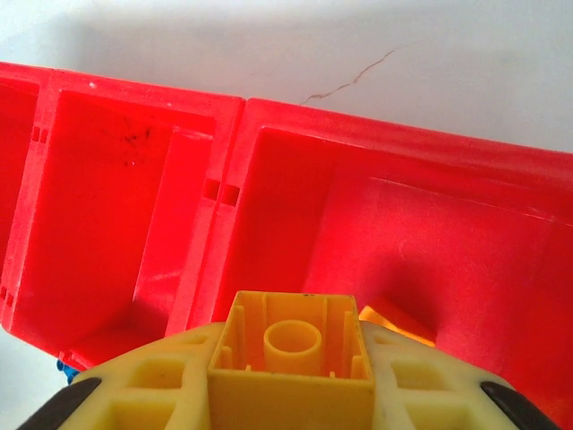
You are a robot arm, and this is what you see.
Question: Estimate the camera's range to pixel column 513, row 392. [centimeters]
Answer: Around 6.0 centimetres.

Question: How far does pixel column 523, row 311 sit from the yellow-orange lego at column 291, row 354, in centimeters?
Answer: Around 12.0 centimetres.

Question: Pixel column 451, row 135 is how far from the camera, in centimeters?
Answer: Around 9.5 centimetres.

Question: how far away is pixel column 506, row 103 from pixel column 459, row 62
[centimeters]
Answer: Around 2.9 centimetres.

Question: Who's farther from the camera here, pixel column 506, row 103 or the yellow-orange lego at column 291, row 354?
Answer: Pixel column 506, row 103.

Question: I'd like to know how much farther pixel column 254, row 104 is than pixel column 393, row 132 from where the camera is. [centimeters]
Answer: Around 2.0 centimetres.

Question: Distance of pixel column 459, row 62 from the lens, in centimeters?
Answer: Around 16.4 centimetres.

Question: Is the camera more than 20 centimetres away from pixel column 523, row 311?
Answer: No.

